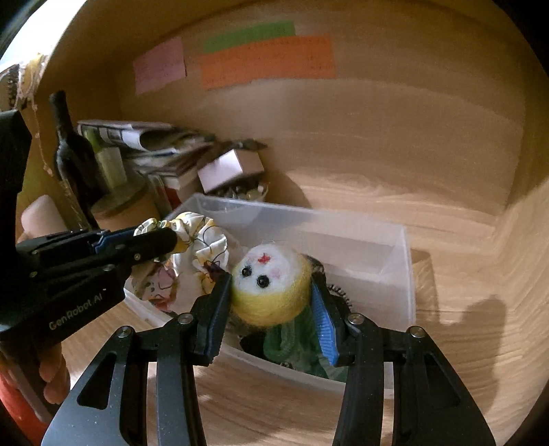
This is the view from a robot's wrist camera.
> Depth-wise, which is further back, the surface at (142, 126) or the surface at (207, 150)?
The surface at (207, 150)
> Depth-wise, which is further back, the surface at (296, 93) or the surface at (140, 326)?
The surface at (296, 93)
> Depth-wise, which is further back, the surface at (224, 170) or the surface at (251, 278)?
The surface at (224, 170)
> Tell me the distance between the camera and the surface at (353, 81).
20.5 centimeters
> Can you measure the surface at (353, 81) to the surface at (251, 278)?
25.8 centimeters
